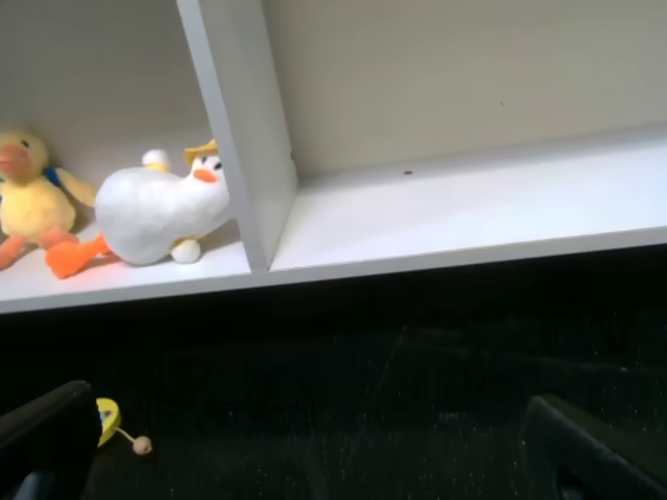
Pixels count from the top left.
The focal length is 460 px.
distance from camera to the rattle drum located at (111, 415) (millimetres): 333
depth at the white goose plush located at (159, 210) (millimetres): 332
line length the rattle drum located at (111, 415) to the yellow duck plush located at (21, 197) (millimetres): 228
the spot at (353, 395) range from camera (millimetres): 324
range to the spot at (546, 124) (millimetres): 469
